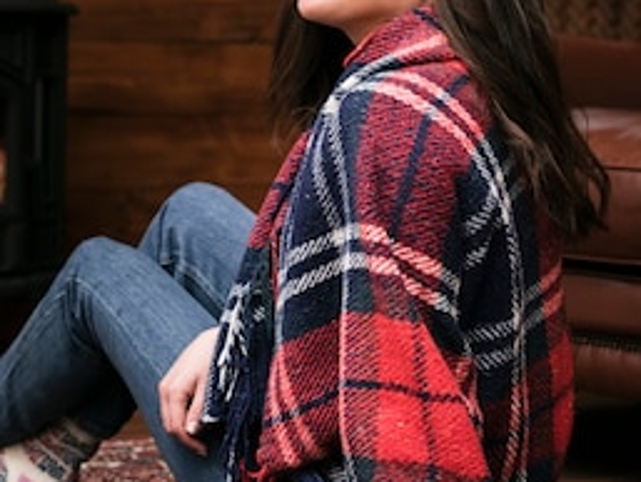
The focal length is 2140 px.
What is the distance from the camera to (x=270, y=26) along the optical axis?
15.0ft

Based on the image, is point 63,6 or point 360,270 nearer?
point 360,270

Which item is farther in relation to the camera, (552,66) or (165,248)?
(165,248)

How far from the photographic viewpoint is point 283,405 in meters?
1.95

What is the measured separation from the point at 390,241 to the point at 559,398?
33 centimetres

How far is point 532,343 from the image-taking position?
2.06 meters

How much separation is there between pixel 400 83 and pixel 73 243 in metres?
2.43

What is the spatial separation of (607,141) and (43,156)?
119 cm

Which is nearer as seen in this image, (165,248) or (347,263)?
(347,263)

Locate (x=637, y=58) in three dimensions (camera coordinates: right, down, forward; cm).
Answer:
(53, -30, 359)

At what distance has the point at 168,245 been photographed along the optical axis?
2407 mm

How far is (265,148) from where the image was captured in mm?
4582

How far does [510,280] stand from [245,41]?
2.60 m

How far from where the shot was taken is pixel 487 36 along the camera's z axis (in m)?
1.98

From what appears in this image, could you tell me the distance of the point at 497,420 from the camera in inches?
79.4

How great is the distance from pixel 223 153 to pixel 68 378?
2150 millimetres

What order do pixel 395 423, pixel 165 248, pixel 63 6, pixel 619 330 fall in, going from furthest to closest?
pixel 63 6 → pixel 619 330 → pixel 165 248 → pixel 395 423

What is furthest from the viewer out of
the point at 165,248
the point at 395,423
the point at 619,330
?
the point at 619,330

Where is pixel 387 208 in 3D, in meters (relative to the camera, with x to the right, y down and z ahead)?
(0.06, -0.03, 1.88)

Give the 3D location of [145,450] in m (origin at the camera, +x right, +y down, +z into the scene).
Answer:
(-0.26, 0.31, 3.13)

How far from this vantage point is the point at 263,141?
4585 mm

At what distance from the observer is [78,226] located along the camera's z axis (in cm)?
429

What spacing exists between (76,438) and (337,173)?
744mm
